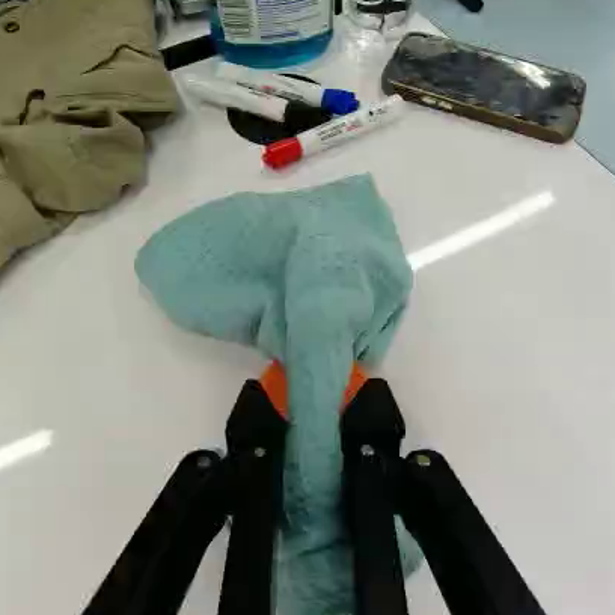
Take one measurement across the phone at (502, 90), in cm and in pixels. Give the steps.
Actual span ≈ 16.2 cm
Edge pixels: (391, 58), (581, 113)
Span in the image = √((581 − 391)² + (113 − 58)²) = 198 px
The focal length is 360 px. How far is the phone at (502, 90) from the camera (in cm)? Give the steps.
Depth = focal length × actual span / span in the image = 360 × 16.2 / 198 = 29.5 cm
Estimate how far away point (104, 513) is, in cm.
18.1
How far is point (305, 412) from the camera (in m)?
0.12
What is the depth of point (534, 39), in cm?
164.9
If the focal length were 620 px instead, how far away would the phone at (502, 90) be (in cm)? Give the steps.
Depth = focal length × actual span / span in the image = 620 × 16.2 / 198 = 50.7 cm
